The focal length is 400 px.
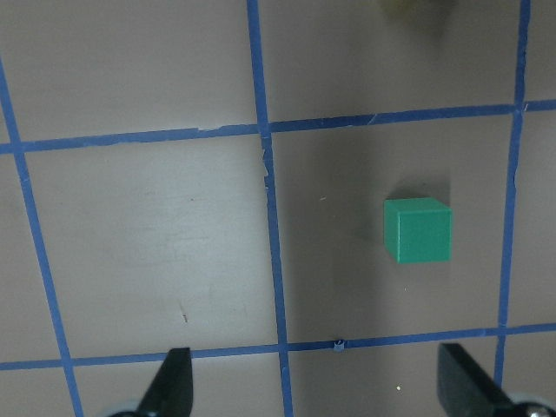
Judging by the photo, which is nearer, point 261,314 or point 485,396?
point 485,396

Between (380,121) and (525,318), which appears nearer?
(380,121)

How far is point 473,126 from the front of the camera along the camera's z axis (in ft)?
1.267

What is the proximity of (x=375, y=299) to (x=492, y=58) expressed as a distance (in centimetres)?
26.0

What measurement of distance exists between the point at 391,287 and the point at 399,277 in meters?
0.013

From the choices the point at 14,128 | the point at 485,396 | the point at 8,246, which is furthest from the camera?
the point at 8,246

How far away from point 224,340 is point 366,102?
290mm

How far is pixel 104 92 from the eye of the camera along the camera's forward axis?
1.232 ft

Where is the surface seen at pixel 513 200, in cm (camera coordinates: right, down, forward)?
(23.5, -1.0, 40.5)

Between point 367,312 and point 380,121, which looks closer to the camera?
point 380,121

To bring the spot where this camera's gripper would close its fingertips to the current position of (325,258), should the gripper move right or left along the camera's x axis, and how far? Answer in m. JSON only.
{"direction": "right", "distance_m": 0.034}

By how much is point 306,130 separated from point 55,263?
292 mm

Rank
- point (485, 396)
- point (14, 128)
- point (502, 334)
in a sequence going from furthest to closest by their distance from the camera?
point (502, 334) > point (14, 128) > point (485, 396)

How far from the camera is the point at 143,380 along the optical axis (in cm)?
45.4

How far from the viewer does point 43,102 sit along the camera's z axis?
0.377 meters

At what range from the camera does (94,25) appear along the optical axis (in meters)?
0.361

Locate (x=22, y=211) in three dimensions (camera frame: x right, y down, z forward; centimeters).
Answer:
(-25.9, 0.1, 40.4)

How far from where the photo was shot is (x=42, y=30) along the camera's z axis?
0.361 metres

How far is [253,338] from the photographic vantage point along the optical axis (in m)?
0.442

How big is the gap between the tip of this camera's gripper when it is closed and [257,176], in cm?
25.6

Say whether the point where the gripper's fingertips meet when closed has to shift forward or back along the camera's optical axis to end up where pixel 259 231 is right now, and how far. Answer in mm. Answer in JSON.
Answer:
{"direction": "forward", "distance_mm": 251}

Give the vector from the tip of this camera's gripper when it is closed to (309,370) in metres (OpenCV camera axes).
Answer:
(0.021, 0.123, 0.293)

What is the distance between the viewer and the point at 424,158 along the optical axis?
0.394 meters

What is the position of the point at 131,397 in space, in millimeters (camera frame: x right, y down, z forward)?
(-170, 214, 460)

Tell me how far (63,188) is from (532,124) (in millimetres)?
460

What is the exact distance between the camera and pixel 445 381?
138 mm

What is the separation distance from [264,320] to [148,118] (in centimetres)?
23.9
